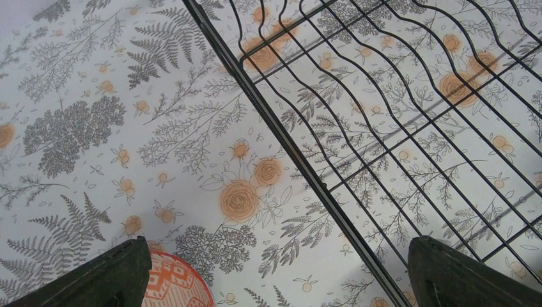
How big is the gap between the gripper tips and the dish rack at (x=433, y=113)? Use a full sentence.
The Euclidean distance from the gripper fingertips to the dish rack at (x=433, y=113) is 0.263m.
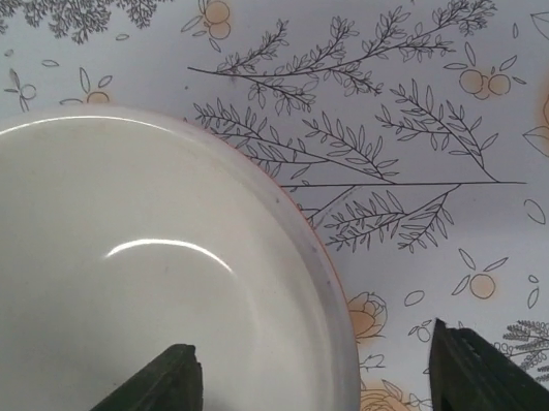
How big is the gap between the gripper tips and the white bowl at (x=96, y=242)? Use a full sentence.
The Euclidean distance from the gripper fingertips to the white bowl at (x=96, y=242) is 0.078m.
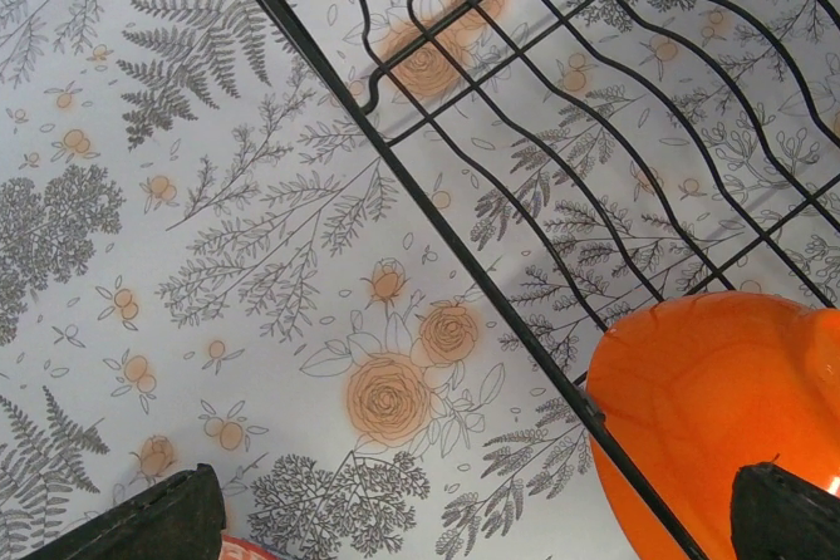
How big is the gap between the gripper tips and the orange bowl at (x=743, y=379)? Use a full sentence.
The Euclidean distance from the gripper fingertips to the orange bowl at (x=743, y=379) is 0.091m.
